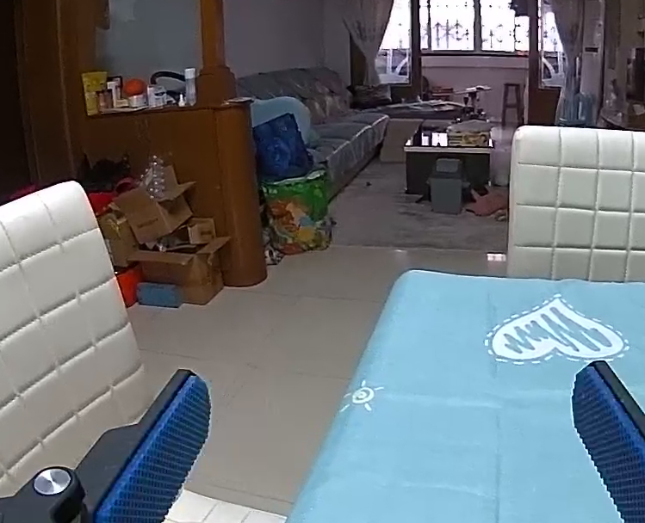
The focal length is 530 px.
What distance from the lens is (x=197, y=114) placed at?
2263 millimetres

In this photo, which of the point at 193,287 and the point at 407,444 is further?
the point at 193,287

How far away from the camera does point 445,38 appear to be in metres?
4.707

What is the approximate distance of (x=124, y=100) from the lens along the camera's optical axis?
2469mm

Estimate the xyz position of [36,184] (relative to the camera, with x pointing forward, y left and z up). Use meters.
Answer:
(2.577, 1.577, 0.390)

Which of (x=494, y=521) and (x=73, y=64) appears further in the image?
(x=73, y=64)

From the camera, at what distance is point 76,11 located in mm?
2247

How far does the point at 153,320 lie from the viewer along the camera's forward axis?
89.17 inches

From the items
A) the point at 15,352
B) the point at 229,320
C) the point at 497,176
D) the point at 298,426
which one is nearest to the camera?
the point at 15,352

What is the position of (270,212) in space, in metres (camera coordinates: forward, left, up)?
(2.769, 0.273, 0.252)

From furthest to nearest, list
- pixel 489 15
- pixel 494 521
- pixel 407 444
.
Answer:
1. pixel 489 15
2. pixel 407 444
3. pixel 494 521

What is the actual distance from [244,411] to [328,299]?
2.679 feet

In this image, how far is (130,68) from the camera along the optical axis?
8.302 feet

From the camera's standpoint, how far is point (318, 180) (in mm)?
2847

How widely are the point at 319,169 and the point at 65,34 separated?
1592mm

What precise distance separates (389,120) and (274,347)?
133.05 inches

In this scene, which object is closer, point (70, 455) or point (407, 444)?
point (407, 444)

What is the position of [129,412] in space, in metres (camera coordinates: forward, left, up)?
(0.656, 0.260, -0.202)

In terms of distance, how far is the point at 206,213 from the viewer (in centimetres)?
242.8

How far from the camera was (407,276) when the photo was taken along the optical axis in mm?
749

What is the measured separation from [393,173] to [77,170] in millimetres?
2606

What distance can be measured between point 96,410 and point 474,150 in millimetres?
3057

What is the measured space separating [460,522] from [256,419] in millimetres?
1361
